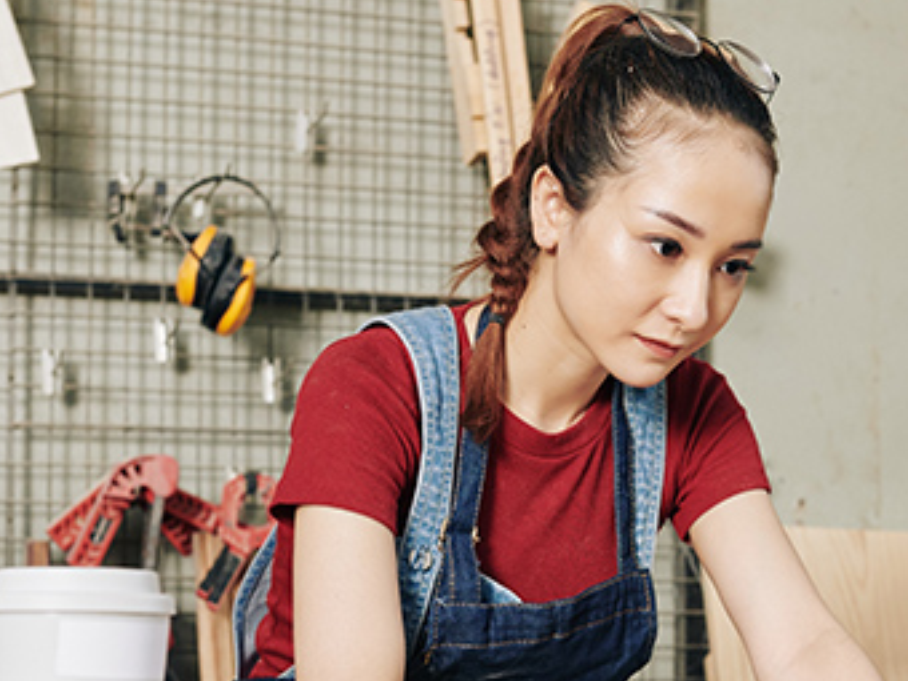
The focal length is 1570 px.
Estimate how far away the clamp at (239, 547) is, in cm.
296.7
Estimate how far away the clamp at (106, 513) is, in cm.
291.8
